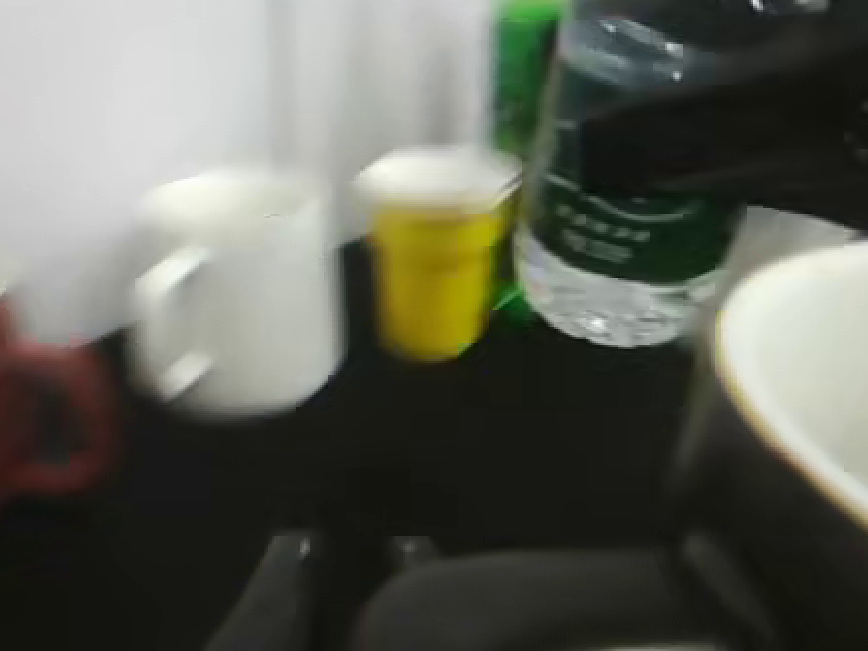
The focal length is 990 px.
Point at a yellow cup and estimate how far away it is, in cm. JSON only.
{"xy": [440, 252], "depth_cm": 47.1}
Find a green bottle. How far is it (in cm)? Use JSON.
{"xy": [540, 13], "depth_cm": 47.6}
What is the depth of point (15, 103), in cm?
45.5
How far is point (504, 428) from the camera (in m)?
0.42
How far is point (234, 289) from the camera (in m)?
0.42
